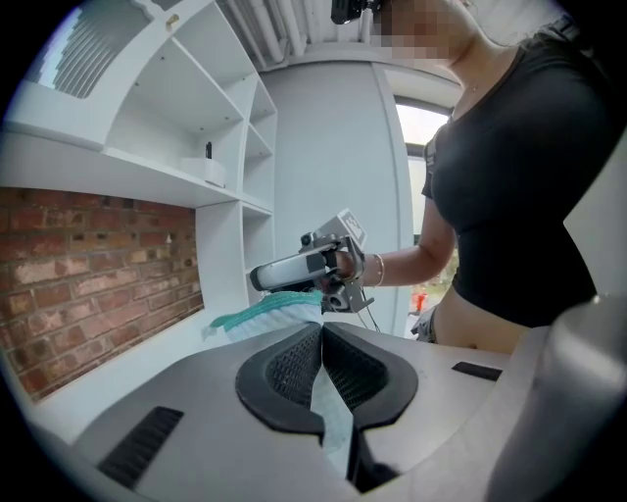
Taking the point at 206,142 as the closer one, how much farther is the point at 395,203? Measure in millimeters. Digits only.
414
Taking the point at 360,257 as the closer one, how much farther is the point at 268,125? Measure in millimeters. Digits only.
493
Taking the point at 344,281 as the closer one, how much farther is the point at 317,208? Measure in millimeters. Digits only.
657
Depth to the point at 293,203, please. Measure in millimeters. Digits only.
859
